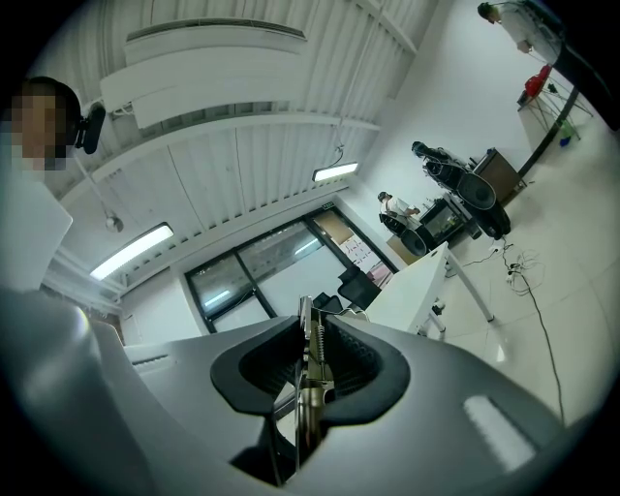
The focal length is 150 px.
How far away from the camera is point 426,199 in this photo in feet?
8.027

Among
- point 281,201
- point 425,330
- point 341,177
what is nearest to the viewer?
point 425,330

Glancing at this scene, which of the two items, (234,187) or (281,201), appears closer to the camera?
(234,187)

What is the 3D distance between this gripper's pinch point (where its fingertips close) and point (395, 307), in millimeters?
797

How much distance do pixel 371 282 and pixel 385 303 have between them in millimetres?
1018

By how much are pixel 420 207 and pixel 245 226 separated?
11.437ft

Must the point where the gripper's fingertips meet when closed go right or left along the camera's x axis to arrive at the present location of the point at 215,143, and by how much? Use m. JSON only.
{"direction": "left", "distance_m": 1.024}

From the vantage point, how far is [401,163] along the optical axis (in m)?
2.499

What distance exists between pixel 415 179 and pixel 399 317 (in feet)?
10.007

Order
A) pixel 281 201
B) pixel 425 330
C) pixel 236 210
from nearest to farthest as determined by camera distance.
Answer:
pixel 425 330, pixel 236 210, pixel 281 201

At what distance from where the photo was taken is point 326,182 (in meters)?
3.294

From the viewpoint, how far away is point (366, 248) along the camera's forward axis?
10.185 feet

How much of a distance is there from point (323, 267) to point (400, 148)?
9.416 feet

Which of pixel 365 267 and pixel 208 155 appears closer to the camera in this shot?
pixel 208 155

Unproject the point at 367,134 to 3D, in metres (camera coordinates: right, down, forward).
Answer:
(1.212, -2.364, 2.551)

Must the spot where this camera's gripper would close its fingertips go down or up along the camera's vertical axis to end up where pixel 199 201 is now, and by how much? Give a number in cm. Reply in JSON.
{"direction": "up", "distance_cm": 62.6}

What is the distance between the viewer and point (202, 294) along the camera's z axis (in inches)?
77.14

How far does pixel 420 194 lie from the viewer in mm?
2498

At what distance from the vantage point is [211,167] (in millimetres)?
1403

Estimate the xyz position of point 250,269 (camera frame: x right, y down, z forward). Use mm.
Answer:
(-1031, 425, 2370)

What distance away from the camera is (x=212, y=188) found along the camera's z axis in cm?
162.8

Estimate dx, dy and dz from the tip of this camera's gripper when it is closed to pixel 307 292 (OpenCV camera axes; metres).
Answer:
(-0.045, 0.733, 2.255)

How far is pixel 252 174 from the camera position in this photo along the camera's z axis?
6.225 feet

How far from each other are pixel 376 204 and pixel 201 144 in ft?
11.346

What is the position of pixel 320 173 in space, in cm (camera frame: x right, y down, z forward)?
(14.6, -110.0, 211.8)

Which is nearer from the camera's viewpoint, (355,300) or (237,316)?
(355,300)

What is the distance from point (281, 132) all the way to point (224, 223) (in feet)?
5.430
